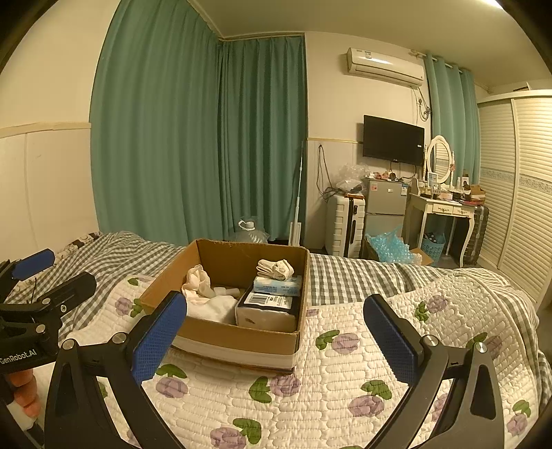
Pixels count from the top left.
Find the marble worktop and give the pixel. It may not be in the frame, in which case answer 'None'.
None
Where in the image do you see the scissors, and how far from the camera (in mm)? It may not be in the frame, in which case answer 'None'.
None
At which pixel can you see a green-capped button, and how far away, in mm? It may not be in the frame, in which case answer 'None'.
None
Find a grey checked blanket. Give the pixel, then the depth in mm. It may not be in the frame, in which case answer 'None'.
(362, 280), 425 millimetres
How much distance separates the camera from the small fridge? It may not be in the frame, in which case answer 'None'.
1624 millimetres
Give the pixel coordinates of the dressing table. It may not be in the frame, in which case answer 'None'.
(445, 210)
